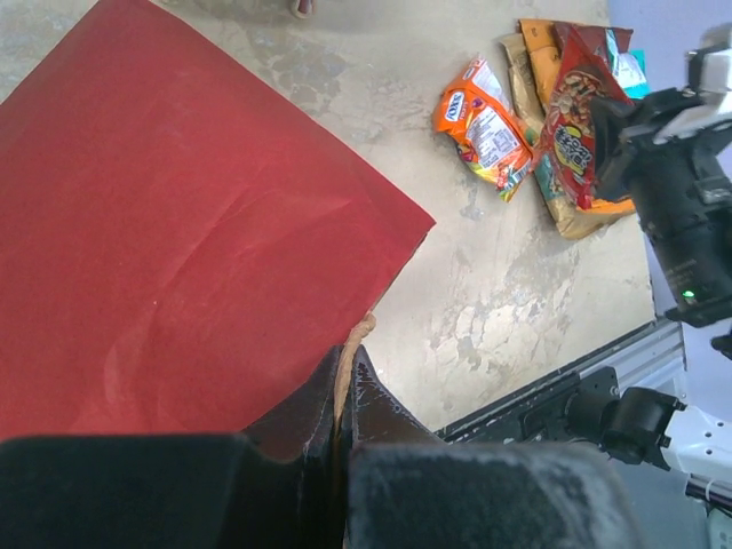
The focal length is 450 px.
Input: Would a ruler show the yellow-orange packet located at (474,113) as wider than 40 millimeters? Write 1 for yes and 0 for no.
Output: 1
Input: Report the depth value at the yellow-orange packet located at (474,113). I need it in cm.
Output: 50
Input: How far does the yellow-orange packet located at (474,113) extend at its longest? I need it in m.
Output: 0.14
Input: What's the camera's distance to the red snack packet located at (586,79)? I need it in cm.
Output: 39
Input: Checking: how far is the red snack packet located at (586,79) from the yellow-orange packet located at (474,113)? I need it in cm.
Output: 13
